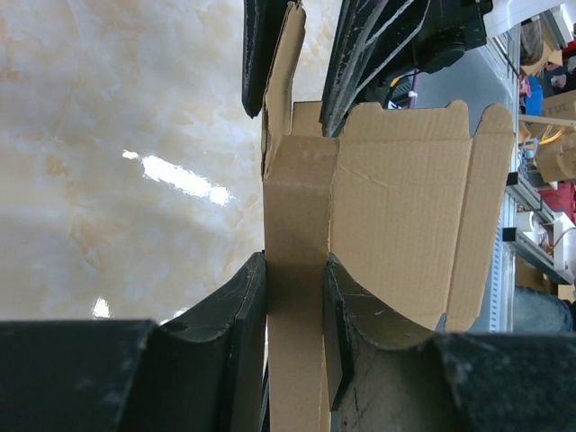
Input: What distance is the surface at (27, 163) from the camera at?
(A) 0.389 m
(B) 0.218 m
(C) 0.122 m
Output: B
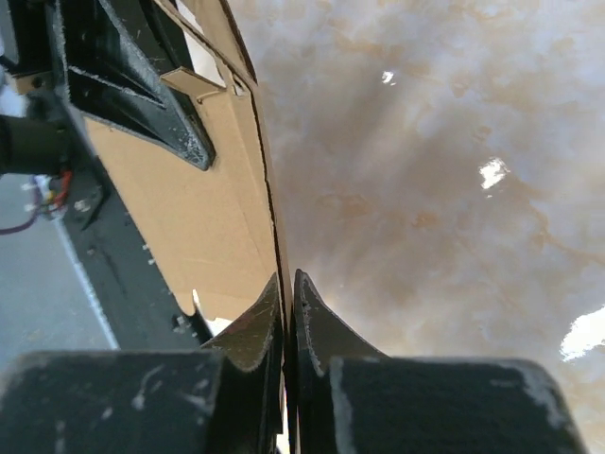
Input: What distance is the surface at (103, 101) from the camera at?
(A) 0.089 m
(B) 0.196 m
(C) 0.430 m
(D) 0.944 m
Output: B
